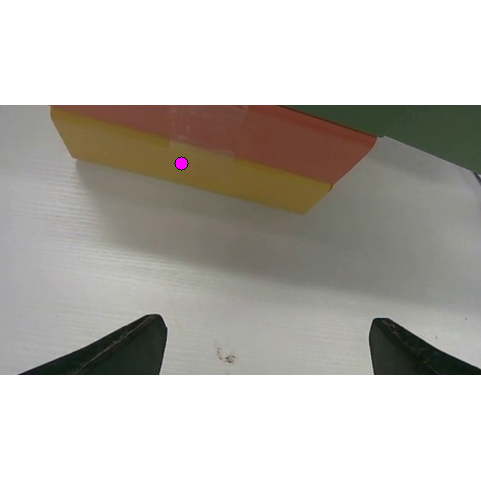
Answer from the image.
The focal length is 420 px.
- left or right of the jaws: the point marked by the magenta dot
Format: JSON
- {"estimate": "left"}
